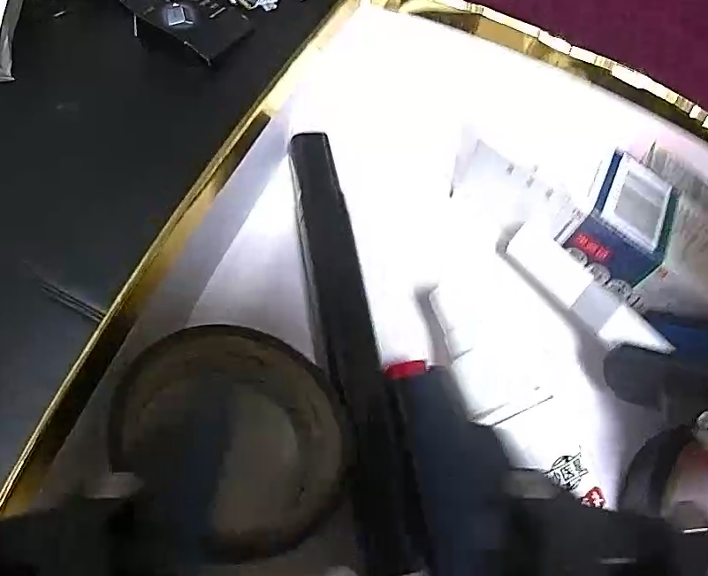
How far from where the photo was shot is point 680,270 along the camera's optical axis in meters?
0.150

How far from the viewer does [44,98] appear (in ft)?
2.037

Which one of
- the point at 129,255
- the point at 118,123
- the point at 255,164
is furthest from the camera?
the point at 118,123

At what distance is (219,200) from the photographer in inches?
5.68

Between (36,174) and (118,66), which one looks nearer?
(36,174)

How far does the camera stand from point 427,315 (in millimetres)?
168

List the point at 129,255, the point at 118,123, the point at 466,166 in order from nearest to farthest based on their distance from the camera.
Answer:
the point at 466,166
the point at 129,255
the point at 118,123

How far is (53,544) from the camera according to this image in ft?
0.231

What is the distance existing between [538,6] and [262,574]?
0.307m

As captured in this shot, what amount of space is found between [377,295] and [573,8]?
24.0 centimetres

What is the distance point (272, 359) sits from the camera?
0.442ft

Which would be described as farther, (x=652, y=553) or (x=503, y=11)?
(x=503, y=11)

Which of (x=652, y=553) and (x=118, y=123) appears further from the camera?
(x=118, y=123)

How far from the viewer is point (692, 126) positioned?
0.607ft

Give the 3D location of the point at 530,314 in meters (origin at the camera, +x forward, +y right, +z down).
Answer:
(0.173, 0.058, 0.009)

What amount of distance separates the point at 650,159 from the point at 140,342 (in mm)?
185

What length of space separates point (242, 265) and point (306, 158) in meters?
0.041

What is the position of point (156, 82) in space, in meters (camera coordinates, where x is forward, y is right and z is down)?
(0.652, -0.262, -0.270)

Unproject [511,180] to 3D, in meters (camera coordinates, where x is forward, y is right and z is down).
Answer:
(0.170, 0.052, -0.034)

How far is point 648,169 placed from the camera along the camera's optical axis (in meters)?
0.168

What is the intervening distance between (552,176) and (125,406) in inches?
5.43

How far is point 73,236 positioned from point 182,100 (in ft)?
0.754

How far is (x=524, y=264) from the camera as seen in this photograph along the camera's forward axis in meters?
0.172
